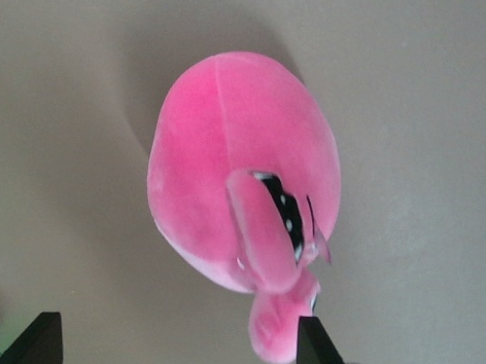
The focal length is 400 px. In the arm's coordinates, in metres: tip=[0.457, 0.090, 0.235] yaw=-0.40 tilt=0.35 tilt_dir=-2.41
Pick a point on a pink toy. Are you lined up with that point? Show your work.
Pink toy: at (244, 187)
Spot straight below the gripper: (209, 233)
Offset right in the picture ≈ 0.023 m
Offset up in the picture ≈ 0.046 m
Picture right, in the arm's axes = (cos(yaw), sin(yaw)) = (cos(-0.40), sin(-0.40)) = (0.921, -0.389)
Picture up, in the arm's axes = (-sin(yaw), cos(yaw)) = (0.389, 0.921)
Move = offset right × picture right + offset up × picture up = 0.023 × (0.921, -0.389) + 0.046 × (0.389, 0.921) = (0.039, 0.033) m
Target = tip + move = (0.457, 0.090) + (0.039, 0.033) = (0.496, 0.123) m
Distance to move = √(0.039² + 0.033²) = 0.051 m
Lined up (within 0.02 m)? 0.051 ≥ 0.02, so no
